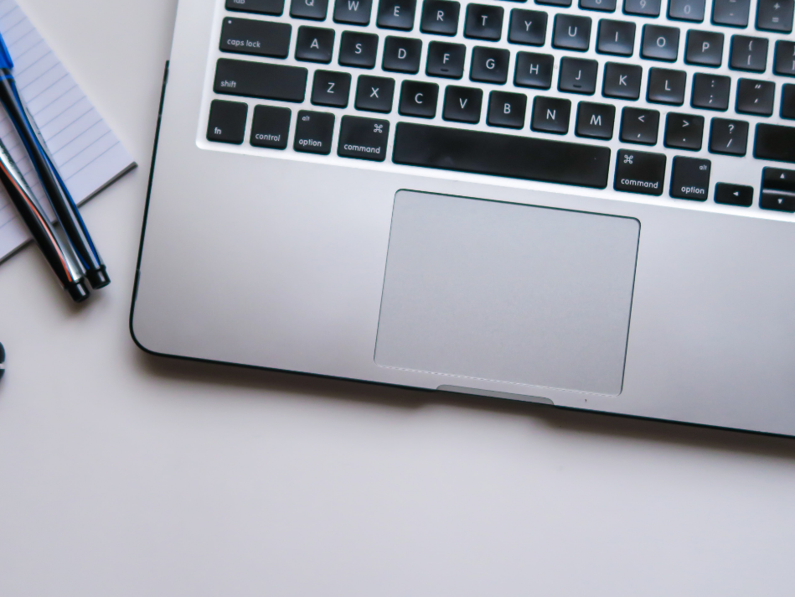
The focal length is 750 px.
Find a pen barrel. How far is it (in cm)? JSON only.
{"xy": [51, 178], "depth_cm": 34.4}
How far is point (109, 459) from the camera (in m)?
0.352
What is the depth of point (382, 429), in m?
0.352
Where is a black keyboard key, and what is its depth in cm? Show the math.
Position in the image: (501, 156)
Opposite edges: (394, 141), (607, 168)
Span in the image = √((607 - 394)² + (168 - 141)²) = 215 px
True span ≈ 9.4 cm
Depth = focal length × true span / span in the image = 750 × 9.4 / 215 = 32.8 cm
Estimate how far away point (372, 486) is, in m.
0.350
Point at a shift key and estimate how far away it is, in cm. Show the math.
Position in the image: (260, 80)
Opposite edges: (214, 77), (305, 85)
Span in the image = √((305 - 214)² + (85 - 77)²) = 91 px
True span ≈ 4.0 cm
Depth = focal length × true span / span in the image = 750 × 4.0 / 91 = 33.0 cm
